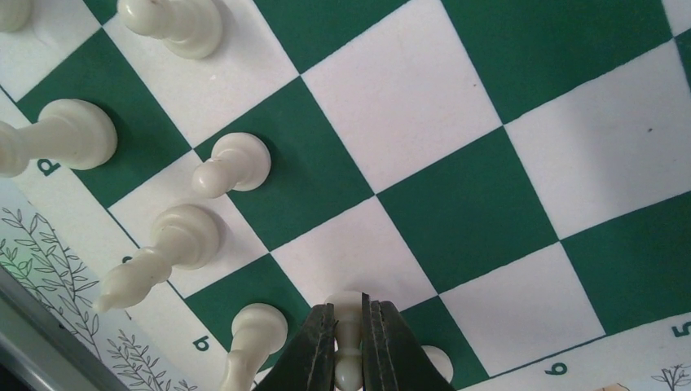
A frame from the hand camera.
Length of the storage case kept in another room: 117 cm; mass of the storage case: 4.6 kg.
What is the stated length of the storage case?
The stated length of the storage case is 117 cm.

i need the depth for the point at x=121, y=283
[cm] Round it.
8 cm

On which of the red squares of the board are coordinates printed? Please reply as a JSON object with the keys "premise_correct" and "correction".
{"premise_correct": false, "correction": "The board has no red squares; its squares are green and white, and the coordinates are printed along its white border."}

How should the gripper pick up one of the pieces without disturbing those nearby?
Grasp the piece gently near its upper part and lift it straight up before moving it sideways.

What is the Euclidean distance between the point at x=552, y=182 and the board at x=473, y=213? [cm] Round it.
2 cm

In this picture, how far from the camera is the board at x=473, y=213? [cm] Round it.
10 cm

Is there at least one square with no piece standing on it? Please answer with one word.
Yes

